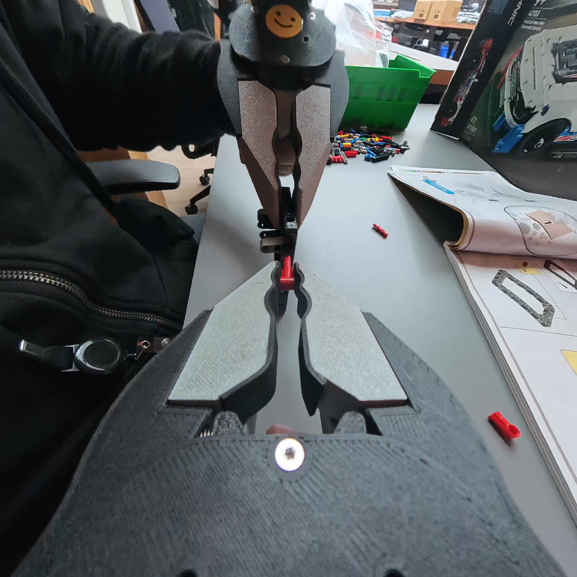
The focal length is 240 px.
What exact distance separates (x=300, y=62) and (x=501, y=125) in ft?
1.556

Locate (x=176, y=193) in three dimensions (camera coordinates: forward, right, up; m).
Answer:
(1.554, -0.719, 0.610)

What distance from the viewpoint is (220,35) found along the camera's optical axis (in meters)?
2.682

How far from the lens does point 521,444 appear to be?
0.157 m

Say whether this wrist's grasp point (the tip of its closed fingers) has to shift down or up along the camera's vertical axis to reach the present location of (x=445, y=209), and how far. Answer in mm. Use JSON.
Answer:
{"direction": "up", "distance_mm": 96}

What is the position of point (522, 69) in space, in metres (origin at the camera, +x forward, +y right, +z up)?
(0.395, 0.382, 0.358)

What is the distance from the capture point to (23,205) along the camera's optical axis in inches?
7.06

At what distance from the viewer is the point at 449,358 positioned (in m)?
0.194

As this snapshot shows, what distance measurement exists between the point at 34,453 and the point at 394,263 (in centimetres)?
32.6

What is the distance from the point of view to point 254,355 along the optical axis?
0.077m

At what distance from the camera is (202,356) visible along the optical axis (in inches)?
3.01

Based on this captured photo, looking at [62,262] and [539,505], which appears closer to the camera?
[539,505]

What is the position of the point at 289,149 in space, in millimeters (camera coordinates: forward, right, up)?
(216, 1, 124)

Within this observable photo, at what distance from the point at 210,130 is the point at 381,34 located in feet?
1.981

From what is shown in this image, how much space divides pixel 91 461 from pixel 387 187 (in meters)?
0.423

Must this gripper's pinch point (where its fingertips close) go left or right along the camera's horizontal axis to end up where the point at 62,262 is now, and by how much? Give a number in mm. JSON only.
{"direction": "left", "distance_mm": 172}

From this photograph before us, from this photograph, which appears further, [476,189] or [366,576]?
[476,189]

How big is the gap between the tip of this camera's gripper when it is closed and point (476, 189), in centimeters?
38.0

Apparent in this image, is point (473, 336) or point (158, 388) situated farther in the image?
point (473, 336)

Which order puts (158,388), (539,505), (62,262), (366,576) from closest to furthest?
1. (366,576)
2. (158,388)
3. (539,505)
4. (62,262)

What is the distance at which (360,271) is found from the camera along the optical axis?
252mm

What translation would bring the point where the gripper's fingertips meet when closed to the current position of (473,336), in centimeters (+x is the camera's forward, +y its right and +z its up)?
(5.6, 16.0, -5.5)

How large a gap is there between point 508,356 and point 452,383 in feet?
0.178

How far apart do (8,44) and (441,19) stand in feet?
11.142

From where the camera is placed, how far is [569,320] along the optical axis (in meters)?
0.219

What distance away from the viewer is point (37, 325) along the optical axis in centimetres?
16.1

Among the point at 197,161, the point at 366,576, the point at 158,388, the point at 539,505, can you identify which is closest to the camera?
the point at 366,576
